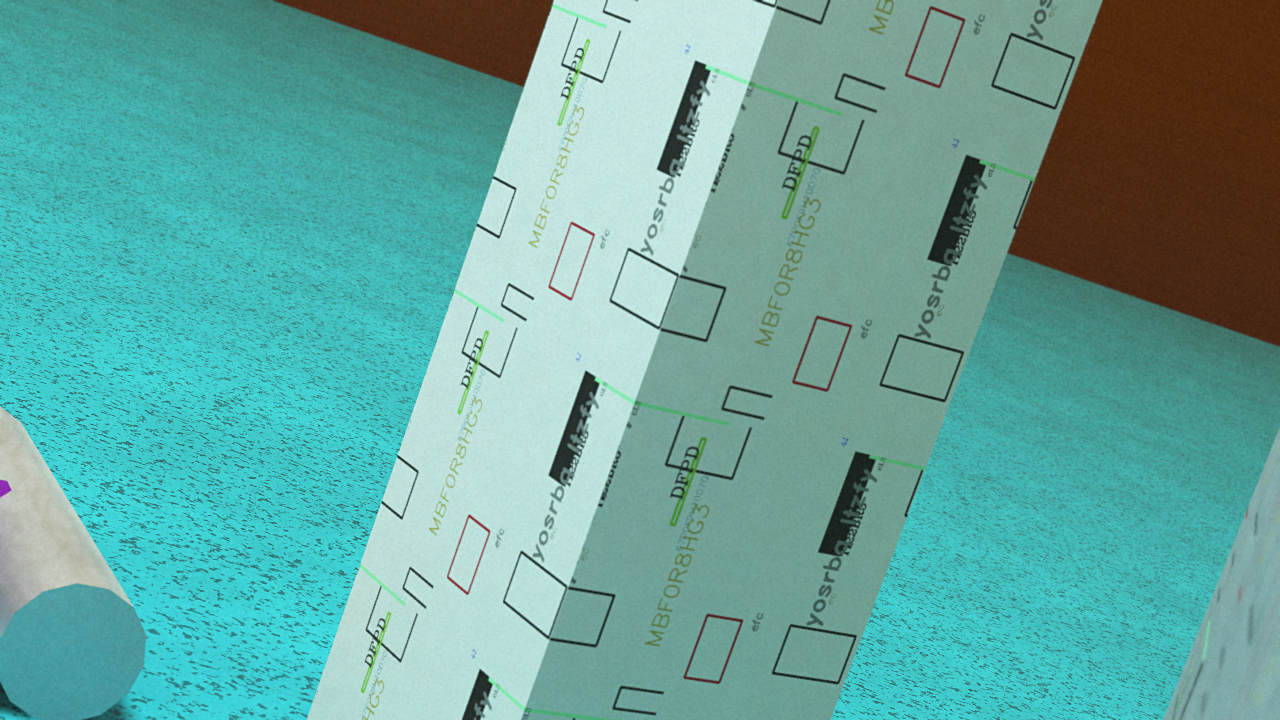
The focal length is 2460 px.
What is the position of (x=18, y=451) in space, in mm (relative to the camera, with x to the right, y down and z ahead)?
(-128, 19, 506)

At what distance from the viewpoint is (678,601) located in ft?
1.425

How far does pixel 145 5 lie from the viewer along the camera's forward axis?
6.768 feet

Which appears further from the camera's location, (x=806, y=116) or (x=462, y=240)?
(x=462, y=240)

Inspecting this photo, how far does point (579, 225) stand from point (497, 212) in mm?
28

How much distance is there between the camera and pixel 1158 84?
2909 millimetres

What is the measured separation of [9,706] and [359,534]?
0.671 feet

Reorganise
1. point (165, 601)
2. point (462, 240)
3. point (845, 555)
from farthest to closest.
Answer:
1. point (462, 240)
2. point (165, 601)
3. point (845, 555)

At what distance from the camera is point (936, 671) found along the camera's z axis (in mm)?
717

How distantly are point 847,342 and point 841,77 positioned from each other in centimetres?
4.9

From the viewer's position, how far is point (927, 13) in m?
0.422

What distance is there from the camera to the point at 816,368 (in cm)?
43.4

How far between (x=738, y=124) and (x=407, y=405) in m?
0.430

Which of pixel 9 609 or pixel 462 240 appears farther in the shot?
pixel 462 240

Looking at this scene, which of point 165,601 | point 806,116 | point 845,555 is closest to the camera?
point 806,116

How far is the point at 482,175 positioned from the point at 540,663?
4.111ft

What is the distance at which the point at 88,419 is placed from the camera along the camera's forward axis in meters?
0.660

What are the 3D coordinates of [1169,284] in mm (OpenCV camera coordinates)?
(638, -91, 2962)

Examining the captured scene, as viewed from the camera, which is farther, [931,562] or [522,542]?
[931,562]

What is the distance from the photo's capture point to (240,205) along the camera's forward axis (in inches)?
44.80

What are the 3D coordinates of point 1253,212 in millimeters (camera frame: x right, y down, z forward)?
(738, -177, 2960)

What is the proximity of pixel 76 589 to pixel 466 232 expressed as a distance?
0.901 meters

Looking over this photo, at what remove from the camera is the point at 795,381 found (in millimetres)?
433
